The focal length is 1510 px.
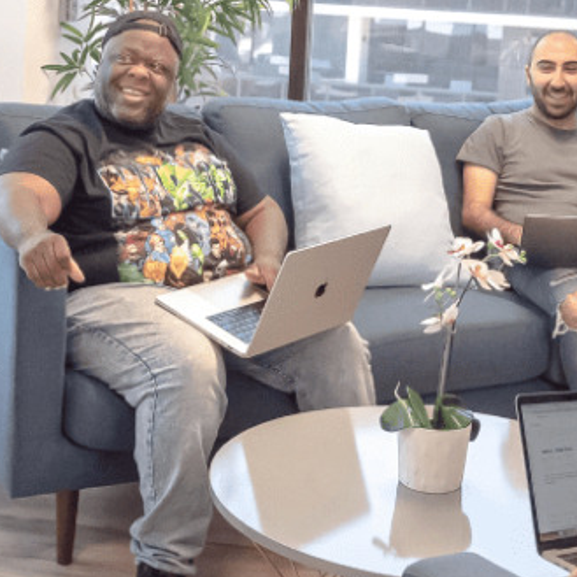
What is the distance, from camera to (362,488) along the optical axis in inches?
100

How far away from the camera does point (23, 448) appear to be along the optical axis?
3.02 meters

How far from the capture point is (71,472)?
10.1 ft

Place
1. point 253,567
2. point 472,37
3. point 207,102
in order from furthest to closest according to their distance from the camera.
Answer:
point 472,37 → point 207,102 → point 253,567

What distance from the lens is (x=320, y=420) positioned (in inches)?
112

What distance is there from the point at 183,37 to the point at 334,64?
0.95 m

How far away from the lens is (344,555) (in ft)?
7.41

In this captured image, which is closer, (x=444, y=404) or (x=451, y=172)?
(x=444, y=404)

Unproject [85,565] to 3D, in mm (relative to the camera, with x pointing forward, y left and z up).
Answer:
(3202, 429, -582)

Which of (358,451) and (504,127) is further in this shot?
(504,127)

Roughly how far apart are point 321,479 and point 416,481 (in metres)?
0.16

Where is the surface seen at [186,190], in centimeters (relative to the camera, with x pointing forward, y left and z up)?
(327, 22, 21)

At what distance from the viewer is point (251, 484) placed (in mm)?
2511

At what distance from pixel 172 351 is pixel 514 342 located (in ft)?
3.26

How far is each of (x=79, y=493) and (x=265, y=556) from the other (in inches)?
23.6

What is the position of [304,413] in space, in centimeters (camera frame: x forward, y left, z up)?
(293, -3, -24)

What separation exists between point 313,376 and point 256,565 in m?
0.45

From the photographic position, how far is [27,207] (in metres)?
2.93

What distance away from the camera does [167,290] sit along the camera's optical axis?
3134 millimetres

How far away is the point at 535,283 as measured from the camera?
3778mm

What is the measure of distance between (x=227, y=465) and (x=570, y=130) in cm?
189

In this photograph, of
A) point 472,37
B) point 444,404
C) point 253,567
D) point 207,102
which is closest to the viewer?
point 444,404
